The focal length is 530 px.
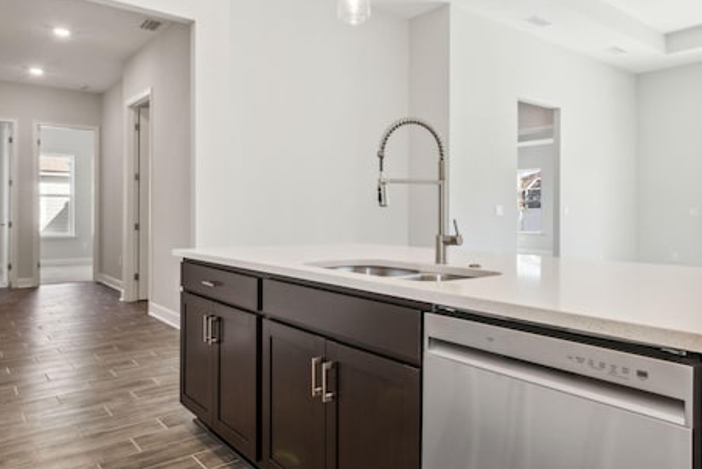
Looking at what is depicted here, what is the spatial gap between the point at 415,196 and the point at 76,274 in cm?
623

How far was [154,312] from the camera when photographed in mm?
5308

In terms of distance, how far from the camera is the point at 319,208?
16.7 ft

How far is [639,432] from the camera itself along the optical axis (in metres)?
0.89

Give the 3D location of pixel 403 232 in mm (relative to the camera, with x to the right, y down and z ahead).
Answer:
(561, -29, 5653)

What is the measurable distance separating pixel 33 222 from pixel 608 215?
790cm

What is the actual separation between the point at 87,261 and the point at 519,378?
1105 cm

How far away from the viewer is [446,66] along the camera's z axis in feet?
17.2

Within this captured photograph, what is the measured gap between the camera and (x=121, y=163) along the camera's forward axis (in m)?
7.00

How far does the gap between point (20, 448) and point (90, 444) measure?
0.94 feet

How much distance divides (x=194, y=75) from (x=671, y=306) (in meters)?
3.71

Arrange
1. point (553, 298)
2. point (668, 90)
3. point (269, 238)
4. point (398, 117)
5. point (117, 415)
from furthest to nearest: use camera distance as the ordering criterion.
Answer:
point (668, 90)
point (398, 117)
point (269, 238)
point (117, 415)
point (553, 298)

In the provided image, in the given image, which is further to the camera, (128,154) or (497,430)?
(128,154)

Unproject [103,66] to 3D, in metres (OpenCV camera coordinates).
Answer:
(-3.00, -2.05, 6.55)

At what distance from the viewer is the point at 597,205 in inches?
273

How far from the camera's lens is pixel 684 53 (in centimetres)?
642

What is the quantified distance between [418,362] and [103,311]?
5.09 m

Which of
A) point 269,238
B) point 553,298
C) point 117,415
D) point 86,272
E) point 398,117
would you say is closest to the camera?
point 553,298

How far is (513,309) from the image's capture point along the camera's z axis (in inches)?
42.2

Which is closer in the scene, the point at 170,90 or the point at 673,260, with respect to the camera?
the point at 170,90

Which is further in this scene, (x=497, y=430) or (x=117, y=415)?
(x=117, y=415)

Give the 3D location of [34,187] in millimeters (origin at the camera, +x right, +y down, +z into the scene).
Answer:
(-4321, -660, 7511)

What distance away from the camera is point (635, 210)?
7594mm
